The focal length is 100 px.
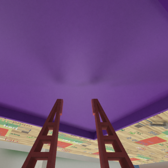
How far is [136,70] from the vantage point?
0.363 ft

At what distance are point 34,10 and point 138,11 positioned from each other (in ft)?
0.238

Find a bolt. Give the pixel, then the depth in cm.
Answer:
(163, 124), 19.9 cm

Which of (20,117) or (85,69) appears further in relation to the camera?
(20,117)

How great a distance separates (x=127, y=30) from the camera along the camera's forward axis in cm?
8.2

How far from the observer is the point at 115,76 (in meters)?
0.114

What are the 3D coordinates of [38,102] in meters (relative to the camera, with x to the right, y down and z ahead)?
(-0.066, 0.027, 0.143)

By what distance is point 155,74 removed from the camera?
0.115 m

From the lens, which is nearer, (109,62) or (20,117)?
(109,62)

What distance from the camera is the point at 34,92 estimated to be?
128 mm

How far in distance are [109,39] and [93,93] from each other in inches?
2.74

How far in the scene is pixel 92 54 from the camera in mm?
94

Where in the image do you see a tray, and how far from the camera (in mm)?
[75,60], 98 mm

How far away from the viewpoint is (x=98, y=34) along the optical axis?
0.082 meters

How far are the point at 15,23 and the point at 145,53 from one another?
11.1 centimetres

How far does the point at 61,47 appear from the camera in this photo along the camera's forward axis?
3.47 inches

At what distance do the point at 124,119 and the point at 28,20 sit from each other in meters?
0.188

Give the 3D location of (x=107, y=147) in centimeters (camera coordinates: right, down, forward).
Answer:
(7.3, 20.1, 32.7)
